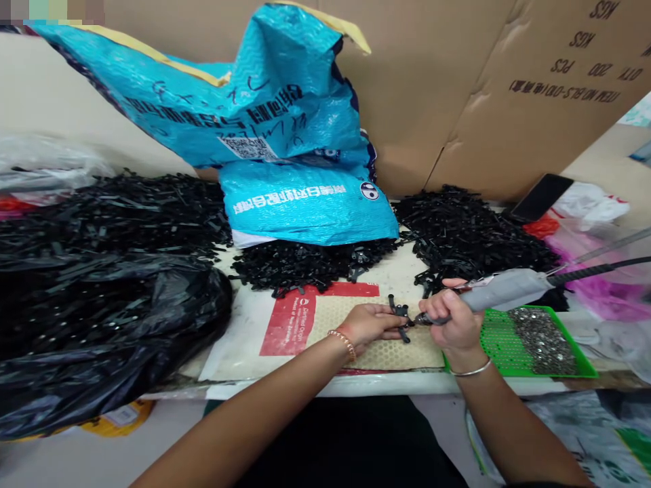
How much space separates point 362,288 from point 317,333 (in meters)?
0.143

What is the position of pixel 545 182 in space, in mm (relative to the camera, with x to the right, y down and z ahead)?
(849, -316, 682)

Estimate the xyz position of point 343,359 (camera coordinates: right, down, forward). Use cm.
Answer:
(2.6, 20.2, 28.6)

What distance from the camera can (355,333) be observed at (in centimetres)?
29.7

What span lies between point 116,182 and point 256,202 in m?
0.334

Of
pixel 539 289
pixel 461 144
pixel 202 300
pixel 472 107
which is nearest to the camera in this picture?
pixel 539 289

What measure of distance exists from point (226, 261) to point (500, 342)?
595mm

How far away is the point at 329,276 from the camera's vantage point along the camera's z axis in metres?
0.453

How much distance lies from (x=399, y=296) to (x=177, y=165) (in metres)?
0.729

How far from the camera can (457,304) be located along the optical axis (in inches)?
9.31

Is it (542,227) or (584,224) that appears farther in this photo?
(542,227)

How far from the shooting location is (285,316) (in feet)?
1.375

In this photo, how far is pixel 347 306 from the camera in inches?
15.92

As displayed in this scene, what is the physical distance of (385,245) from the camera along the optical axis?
0.462 meters

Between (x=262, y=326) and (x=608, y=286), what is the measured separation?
68.6cm

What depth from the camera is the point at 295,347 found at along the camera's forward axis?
37.5 cm

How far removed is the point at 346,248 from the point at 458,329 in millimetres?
268

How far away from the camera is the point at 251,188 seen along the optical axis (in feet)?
1.426

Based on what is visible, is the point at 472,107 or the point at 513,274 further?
the point at 472,107

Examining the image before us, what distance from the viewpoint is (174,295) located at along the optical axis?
32.9cm

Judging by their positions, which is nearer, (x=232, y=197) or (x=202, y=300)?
(x=202, y=300)

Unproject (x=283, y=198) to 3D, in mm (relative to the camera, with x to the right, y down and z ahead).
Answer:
(-76, -114, 417)

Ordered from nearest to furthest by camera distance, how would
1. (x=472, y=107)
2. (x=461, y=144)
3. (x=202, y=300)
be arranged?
(x=202, y=300)
(x=472, y=107)
(x=461, y=144)
